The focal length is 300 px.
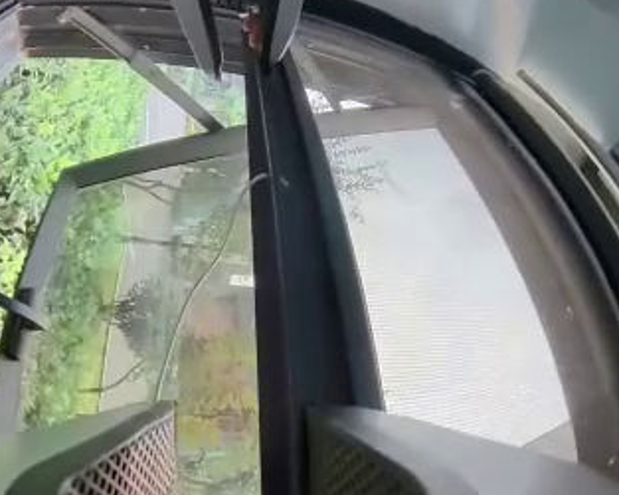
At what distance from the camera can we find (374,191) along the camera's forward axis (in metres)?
0.475

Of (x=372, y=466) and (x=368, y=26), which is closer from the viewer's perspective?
(x=372, y=466)

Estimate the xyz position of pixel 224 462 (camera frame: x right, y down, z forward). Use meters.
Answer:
(-0.083, 0.237, 0.276)

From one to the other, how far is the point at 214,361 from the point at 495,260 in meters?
0.401

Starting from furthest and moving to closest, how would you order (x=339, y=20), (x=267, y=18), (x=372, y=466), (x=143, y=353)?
(x=339, y=20) → (x=143, y=353) → (x=267, y=18) → (x=372, y=466)

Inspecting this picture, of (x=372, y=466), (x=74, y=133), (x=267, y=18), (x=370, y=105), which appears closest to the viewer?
(x=372, y=466)

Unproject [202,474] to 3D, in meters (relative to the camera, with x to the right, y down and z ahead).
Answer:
(-0.106, 0.251, 0.267)

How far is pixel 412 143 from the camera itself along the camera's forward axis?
0.537 metres

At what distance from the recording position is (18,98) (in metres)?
0.400

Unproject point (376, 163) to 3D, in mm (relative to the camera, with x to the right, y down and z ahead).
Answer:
(115, -140, 508)

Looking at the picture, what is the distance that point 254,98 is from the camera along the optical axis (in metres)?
0.173

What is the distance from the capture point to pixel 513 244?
1.362 feet

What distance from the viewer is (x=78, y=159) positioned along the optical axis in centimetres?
69.1

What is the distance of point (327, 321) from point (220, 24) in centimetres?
43.9

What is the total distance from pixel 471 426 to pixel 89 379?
47.9cm

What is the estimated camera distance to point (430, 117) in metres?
0.551

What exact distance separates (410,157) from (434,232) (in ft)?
0.512

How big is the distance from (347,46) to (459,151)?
0.258 meters

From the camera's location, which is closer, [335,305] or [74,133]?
[335,305]

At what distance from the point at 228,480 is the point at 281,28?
1.415ft

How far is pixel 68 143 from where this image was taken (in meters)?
0.625

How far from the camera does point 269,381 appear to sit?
0.100 m

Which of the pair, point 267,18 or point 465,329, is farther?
point 465,329
